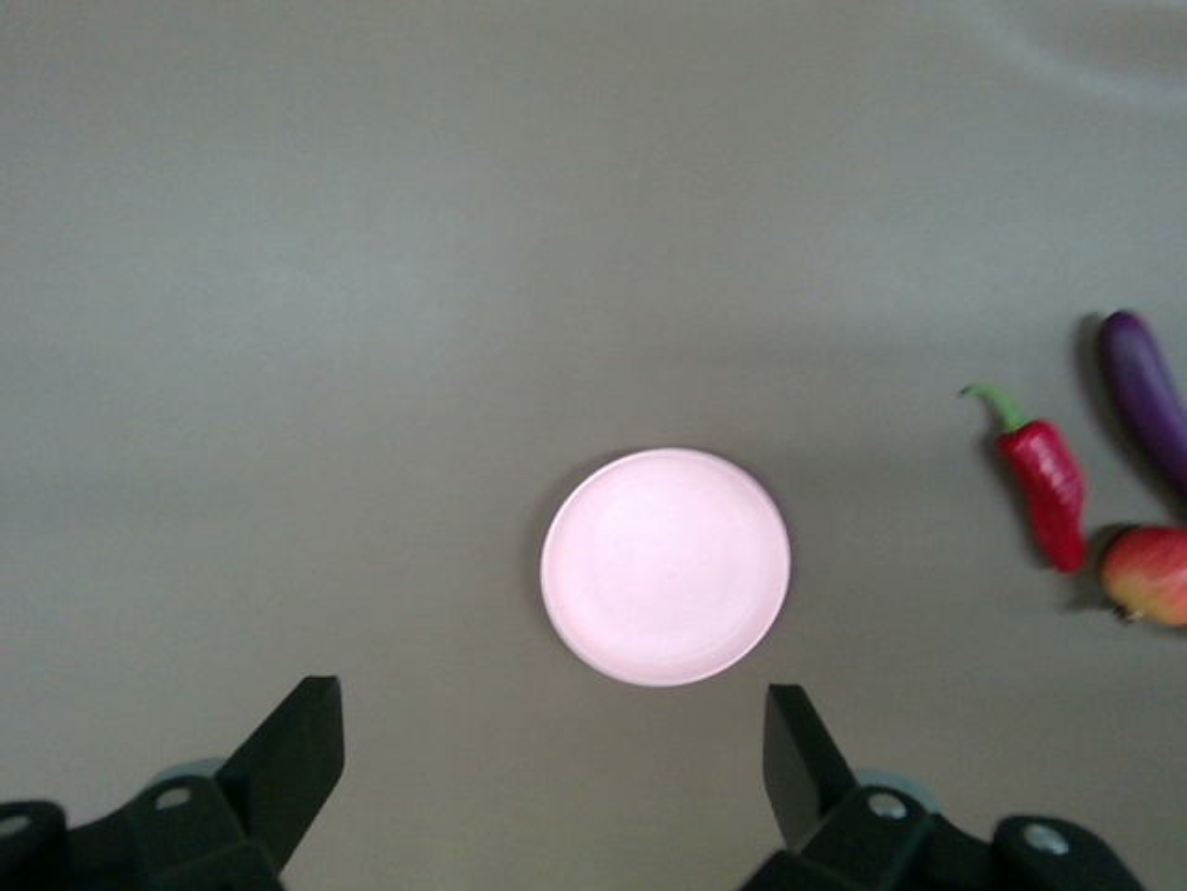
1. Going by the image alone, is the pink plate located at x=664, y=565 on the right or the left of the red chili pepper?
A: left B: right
A
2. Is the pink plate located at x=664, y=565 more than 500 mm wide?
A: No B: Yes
A
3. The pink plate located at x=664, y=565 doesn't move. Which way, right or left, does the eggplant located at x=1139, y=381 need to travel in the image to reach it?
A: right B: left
B
